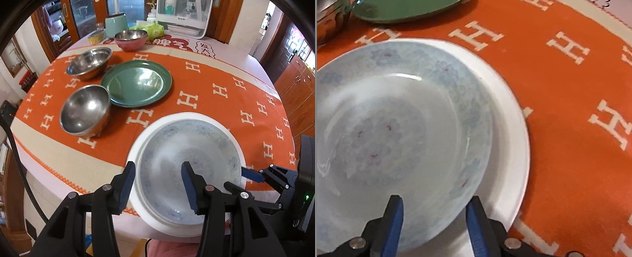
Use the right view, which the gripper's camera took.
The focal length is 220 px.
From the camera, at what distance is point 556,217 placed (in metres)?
0.14

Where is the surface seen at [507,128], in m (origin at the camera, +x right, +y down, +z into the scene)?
(0.024, 0.000, 0.155)

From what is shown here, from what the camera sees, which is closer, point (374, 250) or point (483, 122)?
point (374, 250)

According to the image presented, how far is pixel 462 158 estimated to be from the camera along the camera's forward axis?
148 mm

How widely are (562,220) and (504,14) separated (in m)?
0.25

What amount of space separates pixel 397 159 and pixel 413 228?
55mm

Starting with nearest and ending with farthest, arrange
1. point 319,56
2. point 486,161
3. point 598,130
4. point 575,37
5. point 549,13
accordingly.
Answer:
point 486,161
point 598,130
point 319,56
point 575,37
point 549,13

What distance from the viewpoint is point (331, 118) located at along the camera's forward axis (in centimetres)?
16.5

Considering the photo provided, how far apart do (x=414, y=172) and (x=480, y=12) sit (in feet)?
0.74

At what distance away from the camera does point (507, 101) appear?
0.542 feet

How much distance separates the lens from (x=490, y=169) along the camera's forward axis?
0.464 ft

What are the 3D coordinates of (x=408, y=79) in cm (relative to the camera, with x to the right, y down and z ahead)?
(-5.8, -4.5, 18.7)

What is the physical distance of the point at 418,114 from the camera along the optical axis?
17.0 cm

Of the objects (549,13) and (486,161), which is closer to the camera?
(486,161)

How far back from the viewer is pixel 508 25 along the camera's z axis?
24.8 cm

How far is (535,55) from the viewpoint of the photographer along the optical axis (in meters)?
0.22

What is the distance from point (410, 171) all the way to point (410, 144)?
21mm

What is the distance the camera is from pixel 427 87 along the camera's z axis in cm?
18.3

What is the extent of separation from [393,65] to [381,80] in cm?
1.8

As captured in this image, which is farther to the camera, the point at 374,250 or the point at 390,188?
the point at 390,188

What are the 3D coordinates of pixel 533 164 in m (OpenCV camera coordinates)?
(0.045, 0.026, 0.159)

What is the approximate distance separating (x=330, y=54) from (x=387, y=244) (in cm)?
24.9

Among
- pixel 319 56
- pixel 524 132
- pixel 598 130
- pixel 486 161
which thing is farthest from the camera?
pixel 319 56
